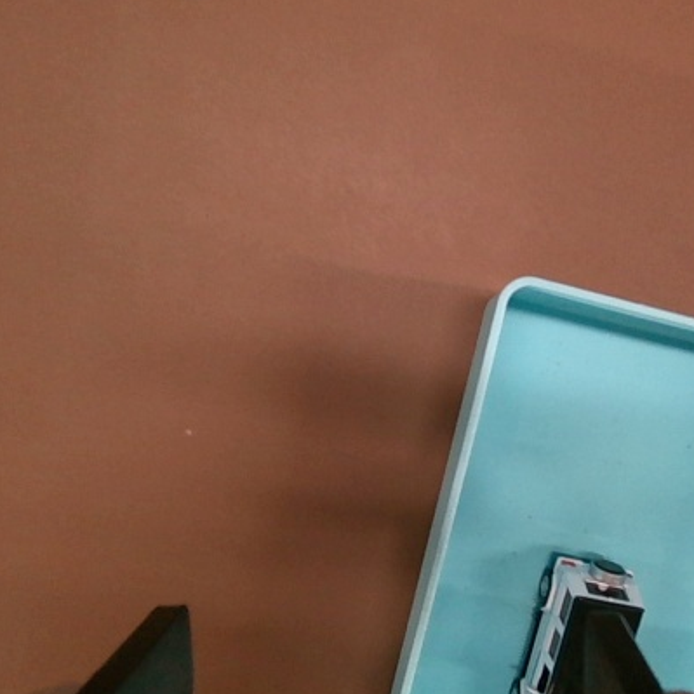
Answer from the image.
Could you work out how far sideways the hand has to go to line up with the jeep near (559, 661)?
To be in line with the jeep near (559, 661), the fingertips should slide 0.083 metres to the right.

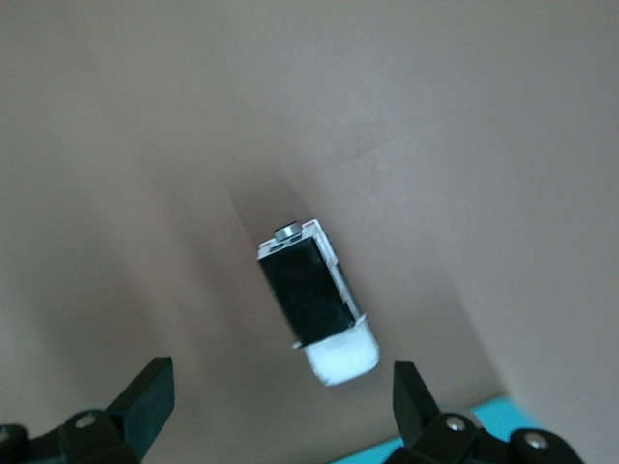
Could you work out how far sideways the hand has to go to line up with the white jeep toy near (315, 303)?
To be in line with the white jeep toy near (315, 303), the fingertips should slide 0.014 metres to the right.

